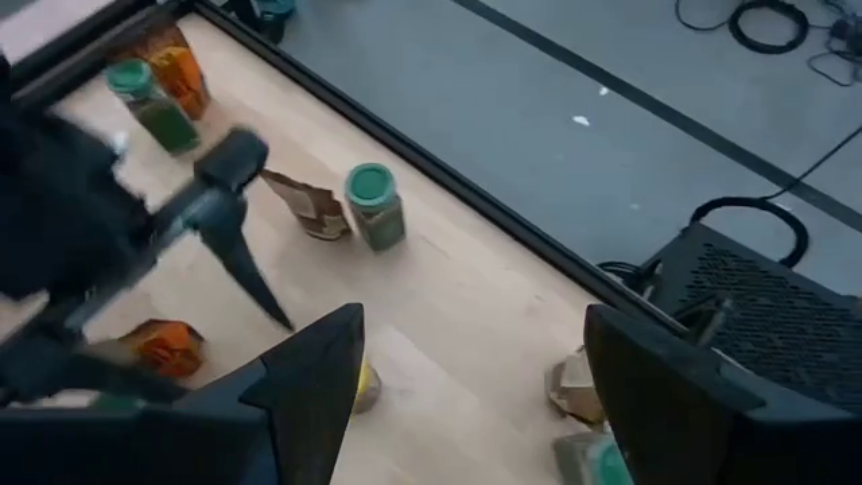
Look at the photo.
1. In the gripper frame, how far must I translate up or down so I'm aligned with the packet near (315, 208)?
Down 6.1 cm
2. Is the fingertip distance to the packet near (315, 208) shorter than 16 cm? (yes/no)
No
